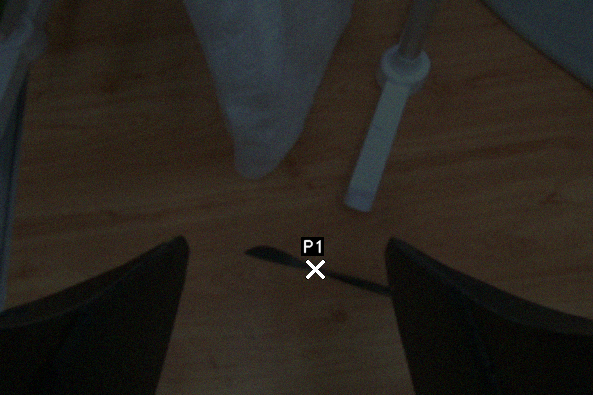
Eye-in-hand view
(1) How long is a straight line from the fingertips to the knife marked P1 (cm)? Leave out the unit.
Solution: 22.9
